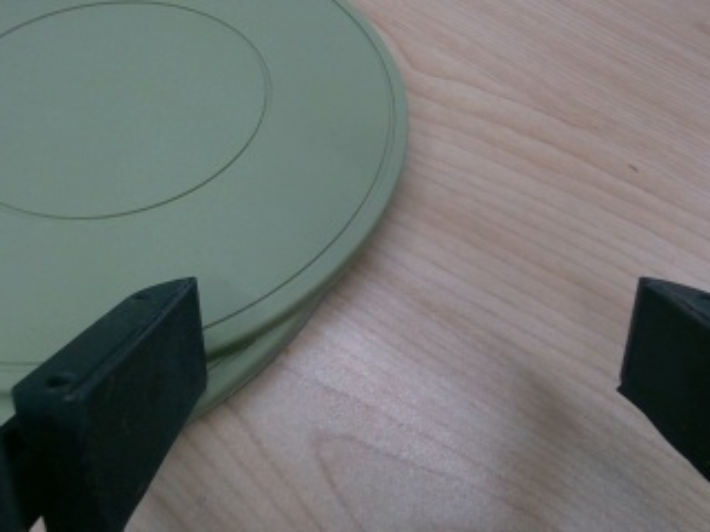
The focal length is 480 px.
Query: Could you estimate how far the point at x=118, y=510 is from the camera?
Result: 0.062m
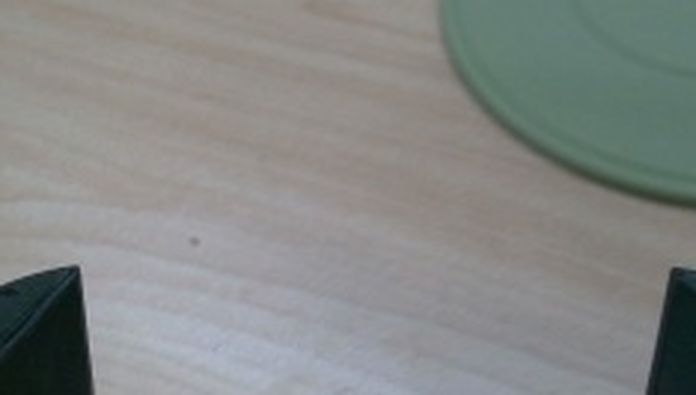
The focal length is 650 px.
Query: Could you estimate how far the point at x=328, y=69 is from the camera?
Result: 0.213m
